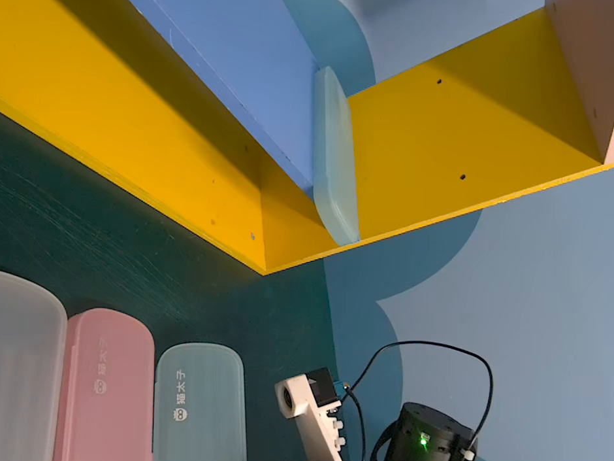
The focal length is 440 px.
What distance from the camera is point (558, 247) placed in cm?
74.1

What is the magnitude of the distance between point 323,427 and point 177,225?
0.24 metres

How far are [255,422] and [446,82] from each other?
44.1cm

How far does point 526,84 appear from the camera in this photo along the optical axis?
20.35 inches

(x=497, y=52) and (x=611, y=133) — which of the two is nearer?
(x=611, y=133)

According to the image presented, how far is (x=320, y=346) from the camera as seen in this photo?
720 mm

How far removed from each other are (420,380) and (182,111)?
0.57 meters

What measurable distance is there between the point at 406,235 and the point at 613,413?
1.336ft

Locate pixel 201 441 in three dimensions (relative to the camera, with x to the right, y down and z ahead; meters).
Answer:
(-0.091, 0.169, 0.356)

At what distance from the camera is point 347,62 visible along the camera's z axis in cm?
71.6

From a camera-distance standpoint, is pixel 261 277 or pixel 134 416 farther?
pixel 261 277

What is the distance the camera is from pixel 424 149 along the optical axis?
54.5 centimetres

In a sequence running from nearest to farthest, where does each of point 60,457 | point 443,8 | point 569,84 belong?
point 60,457
point 569,84
point 443,8

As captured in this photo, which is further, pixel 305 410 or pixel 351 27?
pixel 351 27

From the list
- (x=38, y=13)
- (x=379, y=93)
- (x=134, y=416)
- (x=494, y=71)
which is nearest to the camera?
(x=134, y=416)

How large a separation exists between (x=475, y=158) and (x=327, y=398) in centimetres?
30.3

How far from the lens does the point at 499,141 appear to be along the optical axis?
20.07 inches

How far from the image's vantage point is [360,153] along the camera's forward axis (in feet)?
1.91

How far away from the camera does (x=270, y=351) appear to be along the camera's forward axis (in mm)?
558

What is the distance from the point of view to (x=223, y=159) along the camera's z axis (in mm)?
551

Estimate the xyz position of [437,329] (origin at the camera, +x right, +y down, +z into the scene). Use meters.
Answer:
(0.228, 0.169, 0.779)

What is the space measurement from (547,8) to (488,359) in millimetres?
476

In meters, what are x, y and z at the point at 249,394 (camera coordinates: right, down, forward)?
(-0.067, 0.178, 0.486)
